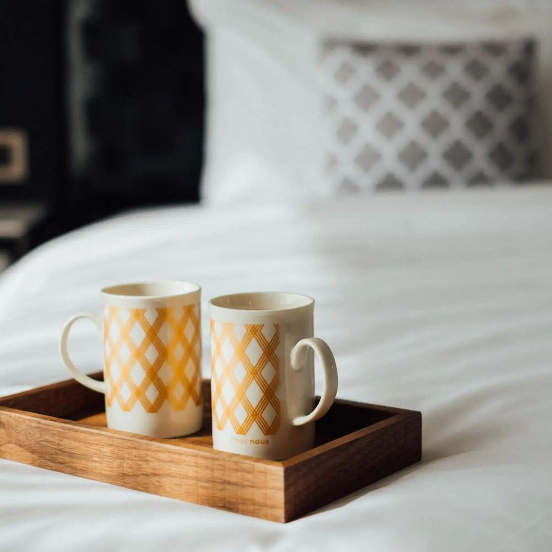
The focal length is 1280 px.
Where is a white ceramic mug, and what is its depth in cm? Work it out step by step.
Position in the image: (267, 374)
Opposite edges: (263, 293), (270, 458)
Span in pixels = sqrt((270 - 263)^2 + (458 - 293)^2) = 165 px
Actual span: about 12.9 cm
Depth = focal length * actual span / span in pixels = 1280 * 12.9 / 165 = 100.1 cm
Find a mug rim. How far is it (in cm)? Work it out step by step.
Position in the image: (263, 311)
Opposite edges: (209, 303), (315, 301)
Span in pixels = sqrt((315 - 209)^2 + (303 - 301)^2) = 106 px
Actual span: about 8.6 cm
Depth = focal length * actual span / span in pixels = 1280 * 8.6 / 106 = 103.8 cm
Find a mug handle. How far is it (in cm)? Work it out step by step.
Position in the image: (327, 376)
Opposite edges: (315, 337), (320, 417)
Span in pixels = sqrt((320 - 315)^2 + (417 - 337)^2) = 80 px
Actual span: about 6.2 cm
Depth = focal length * actual span / span in pixels = 1280 * 6.2 / 80 = 99.2 cm
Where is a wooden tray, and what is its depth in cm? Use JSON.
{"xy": [192, 460], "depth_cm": 94.6}
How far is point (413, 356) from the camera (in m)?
1.275
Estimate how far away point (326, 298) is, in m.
1.438
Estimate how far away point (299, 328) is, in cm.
100.3
